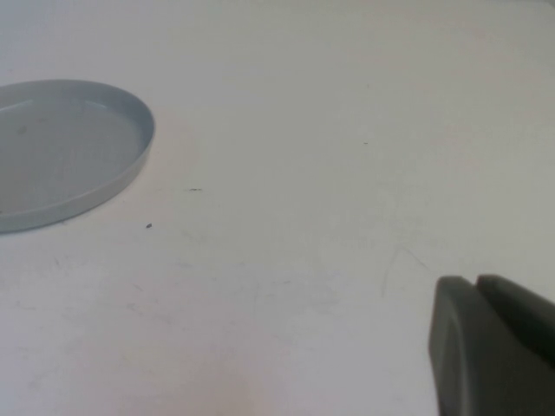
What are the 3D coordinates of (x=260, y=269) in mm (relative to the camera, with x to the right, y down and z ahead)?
(-5, 31, 294)

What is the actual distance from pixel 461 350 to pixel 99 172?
30.7cm

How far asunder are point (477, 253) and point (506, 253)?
0.018m

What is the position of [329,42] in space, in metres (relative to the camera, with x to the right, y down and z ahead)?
(0.061, -0.177, 0.539)

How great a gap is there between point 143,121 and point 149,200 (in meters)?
0.078

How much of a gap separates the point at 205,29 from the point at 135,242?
0.322 metres

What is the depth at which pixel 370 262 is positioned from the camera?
30.1cm

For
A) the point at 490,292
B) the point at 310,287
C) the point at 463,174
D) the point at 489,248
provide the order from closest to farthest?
the point at 490,292 < the point at 310,287 < the point at 489,248 < the point at 463,174

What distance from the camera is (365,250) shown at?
30.9cm

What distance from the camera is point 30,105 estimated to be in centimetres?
40.6

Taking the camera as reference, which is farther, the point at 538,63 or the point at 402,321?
the point at 538,63

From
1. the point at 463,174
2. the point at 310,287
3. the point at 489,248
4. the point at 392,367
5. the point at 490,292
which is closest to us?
the point at 490,292

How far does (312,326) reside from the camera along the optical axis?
0.872 ft

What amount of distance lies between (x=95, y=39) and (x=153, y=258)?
0.316 meters

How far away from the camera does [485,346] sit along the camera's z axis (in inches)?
3.39

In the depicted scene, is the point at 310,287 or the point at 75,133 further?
the point at 75,133

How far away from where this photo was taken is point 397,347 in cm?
25.8

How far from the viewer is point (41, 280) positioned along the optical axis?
28.2cm

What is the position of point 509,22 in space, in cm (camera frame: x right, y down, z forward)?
(27.3, -21.9, 60.1)

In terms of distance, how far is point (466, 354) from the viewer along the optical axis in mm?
84

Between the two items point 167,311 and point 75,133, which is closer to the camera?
point 167,311

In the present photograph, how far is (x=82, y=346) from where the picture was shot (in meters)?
0.252
